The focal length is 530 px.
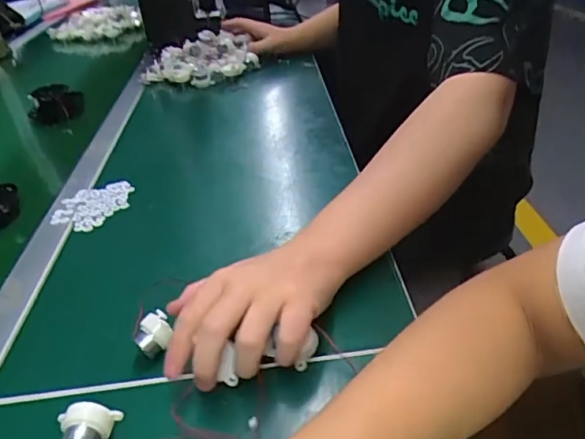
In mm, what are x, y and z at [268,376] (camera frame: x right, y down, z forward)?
(-19, 121, 409)

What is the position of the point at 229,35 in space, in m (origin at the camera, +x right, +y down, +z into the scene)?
(-0.120, -0.351, 1.004)

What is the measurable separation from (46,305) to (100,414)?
227mm

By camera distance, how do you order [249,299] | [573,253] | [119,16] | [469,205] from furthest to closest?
[119,16], [469,205], [249,299], [573,253]

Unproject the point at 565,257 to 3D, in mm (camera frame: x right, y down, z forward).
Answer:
(176, 24, 333)

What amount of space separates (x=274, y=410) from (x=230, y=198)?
31.6 centimetres

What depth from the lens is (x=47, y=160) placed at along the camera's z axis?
59.91 inches

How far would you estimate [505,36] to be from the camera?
1.777ft

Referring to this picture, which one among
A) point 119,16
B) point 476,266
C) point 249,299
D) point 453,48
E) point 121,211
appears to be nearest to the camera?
point 249,299

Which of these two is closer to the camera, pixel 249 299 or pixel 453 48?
pixel 249 299

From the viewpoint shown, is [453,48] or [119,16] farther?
[119,16]

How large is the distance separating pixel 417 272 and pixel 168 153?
1.714 feet

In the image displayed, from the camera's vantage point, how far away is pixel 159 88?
0.97m

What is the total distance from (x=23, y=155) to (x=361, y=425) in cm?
147.1

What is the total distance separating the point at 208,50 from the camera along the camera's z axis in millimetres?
997

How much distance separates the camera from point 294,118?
31.40 inches

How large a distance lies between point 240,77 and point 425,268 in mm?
507

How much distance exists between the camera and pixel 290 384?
0.41 metres

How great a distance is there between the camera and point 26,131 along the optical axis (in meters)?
1.44

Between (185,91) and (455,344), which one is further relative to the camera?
(185,91)

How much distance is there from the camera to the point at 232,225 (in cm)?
62.2

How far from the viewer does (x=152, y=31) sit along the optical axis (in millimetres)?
1056

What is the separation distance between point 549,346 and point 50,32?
140.5 cm
